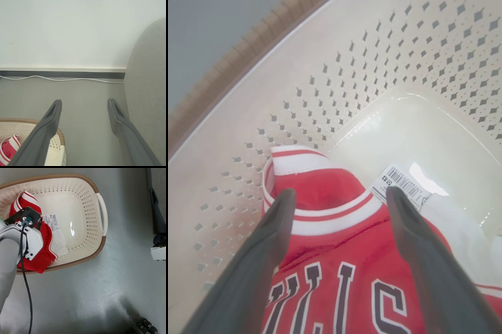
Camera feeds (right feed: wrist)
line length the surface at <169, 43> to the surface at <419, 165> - 0.370 meters
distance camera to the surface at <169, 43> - 0.316 meters
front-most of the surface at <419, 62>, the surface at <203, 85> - the surface at <203, 85>
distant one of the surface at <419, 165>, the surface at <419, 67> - the surface at <419, 165>
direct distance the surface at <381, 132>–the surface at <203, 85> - 0.178 meters
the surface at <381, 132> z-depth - 0.256 meters
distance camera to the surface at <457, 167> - 0.230 meters
